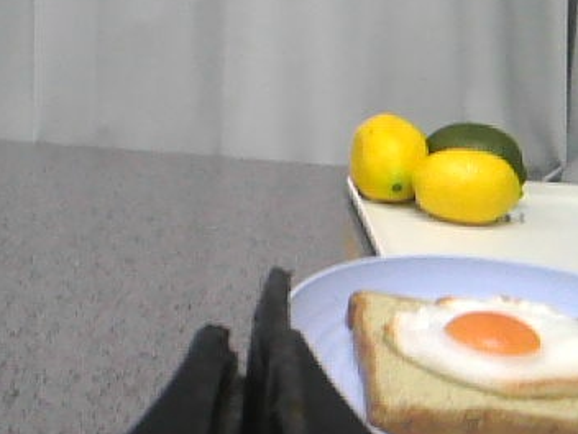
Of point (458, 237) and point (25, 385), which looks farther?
point (458, 237)

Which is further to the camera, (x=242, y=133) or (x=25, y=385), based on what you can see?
(x=242, y=133)

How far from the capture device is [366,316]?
1.284ft

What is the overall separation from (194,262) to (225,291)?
0.169 feet

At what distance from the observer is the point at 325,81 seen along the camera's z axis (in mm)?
781

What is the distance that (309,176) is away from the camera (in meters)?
0.760

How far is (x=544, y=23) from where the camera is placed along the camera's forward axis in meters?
0.760

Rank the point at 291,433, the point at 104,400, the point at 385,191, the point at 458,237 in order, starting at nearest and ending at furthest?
the point at 291,433 < the point at 104,400 < the point at 458,237 < the point at 385,191

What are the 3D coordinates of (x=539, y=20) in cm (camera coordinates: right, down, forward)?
(23.3, -18.3, 76.0)

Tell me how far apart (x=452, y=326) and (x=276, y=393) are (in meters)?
0.275

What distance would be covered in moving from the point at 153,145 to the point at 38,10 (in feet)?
0.542

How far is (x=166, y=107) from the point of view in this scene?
0.782 metres

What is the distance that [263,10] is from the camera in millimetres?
756

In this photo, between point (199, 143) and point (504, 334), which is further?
point (199, 143)

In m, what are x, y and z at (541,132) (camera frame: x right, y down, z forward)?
(0.247, -0.083, 0.802)

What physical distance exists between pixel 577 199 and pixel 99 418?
1.741 ft

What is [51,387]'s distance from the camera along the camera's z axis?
1.157ft

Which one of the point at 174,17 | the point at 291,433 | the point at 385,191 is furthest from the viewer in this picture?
the point at 174,17

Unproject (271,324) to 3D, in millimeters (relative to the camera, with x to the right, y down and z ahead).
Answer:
(-3, 16, 121)

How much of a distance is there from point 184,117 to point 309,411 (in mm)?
711

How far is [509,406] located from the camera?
0.323 m

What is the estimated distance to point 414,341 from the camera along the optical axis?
35.8cm

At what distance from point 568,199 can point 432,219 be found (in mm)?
164
